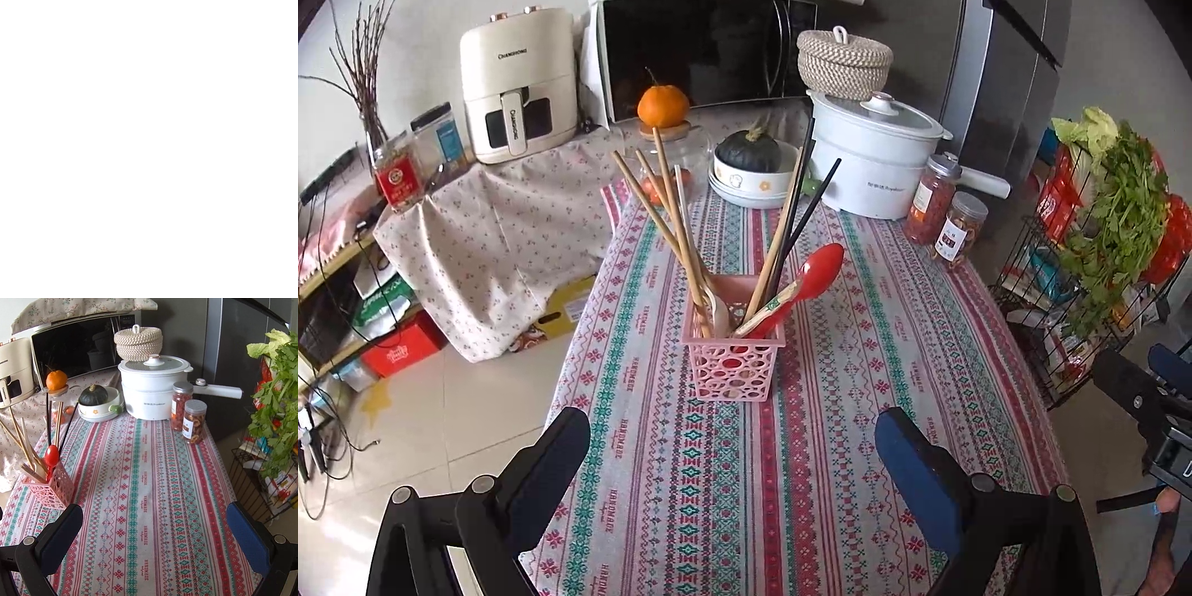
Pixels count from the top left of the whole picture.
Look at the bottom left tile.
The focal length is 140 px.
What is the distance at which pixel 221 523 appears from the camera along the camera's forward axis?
0.295 meters

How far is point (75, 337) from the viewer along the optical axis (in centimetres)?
53.6

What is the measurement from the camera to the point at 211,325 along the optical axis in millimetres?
501

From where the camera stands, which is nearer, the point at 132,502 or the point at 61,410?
the point at 61,410

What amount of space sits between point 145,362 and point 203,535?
0.525m

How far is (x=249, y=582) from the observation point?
7.45 inches

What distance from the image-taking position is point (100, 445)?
1.620ft

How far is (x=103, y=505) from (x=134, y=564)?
150mm

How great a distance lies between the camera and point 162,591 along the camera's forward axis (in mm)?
204

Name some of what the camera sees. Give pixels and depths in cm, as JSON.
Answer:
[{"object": "dark squash", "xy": [93, 395], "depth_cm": 53.8}, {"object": "white electric pot", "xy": [152, 389], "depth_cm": 48.1}]

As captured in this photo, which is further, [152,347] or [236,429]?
[236,429]

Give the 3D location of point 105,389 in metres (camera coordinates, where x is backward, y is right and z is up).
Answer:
(-0.573, -0.159, 0.209)

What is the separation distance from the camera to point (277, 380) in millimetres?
194

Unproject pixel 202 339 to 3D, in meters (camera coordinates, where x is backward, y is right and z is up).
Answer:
(-0.576, 0.220, 0.450)

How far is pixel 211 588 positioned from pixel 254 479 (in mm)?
419

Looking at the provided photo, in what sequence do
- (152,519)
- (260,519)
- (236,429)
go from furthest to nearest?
(236,429)
(260,519)
(152,519)

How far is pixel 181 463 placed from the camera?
434 mm

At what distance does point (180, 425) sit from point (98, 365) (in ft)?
1.551
